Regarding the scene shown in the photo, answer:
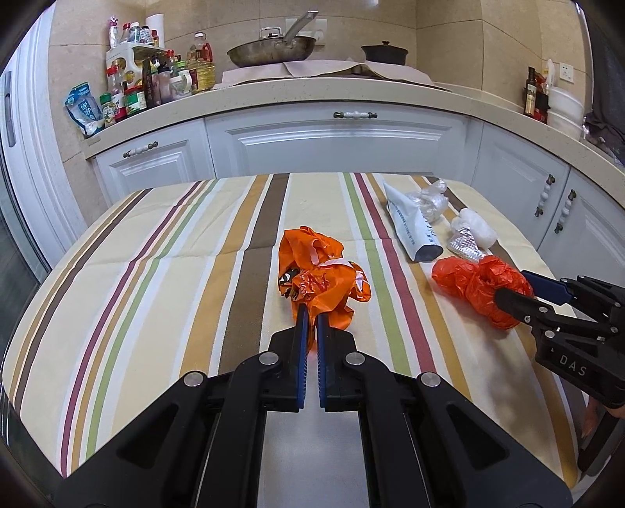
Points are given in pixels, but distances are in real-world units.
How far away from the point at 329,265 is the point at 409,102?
63.1 centimetres

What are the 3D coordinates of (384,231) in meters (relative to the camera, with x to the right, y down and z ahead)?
(0.083, -0.024, 0.273)

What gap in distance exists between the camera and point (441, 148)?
64.7cm

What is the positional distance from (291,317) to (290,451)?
0.345 feet

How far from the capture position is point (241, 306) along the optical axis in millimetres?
196

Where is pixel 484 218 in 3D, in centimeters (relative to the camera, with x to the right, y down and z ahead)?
(25.7, -5.1, 29.5)

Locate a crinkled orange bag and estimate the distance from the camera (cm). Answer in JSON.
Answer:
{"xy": [318, 276], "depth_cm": 12.7}

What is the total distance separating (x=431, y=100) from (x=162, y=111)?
723 mm

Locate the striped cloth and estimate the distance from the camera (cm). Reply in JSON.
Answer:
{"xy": [156, 274], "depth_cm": 22.8}

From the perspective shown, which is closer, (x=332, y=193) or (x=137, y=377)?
(x=137, y=377)

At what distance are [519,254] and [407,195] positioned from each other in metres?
0.18

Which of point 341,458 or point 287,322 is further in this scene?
point 287,322

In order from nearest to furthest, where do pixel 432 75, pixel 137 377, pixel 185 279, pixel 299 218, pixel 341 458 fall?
pixel 341 458, pixel 137 377, pixel 185 279, pixel 299 218, pixel 432 75

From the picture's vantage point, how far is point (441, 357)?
0.15 meters

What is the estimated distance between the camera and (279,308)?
0.20 meters

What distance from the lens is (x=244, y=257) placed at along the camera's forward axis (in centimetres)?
24.5

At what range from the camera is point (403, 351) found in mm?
158

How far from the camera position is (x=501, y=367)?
0.13 metres

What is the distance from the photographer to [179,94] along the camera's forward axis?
21.20 inches
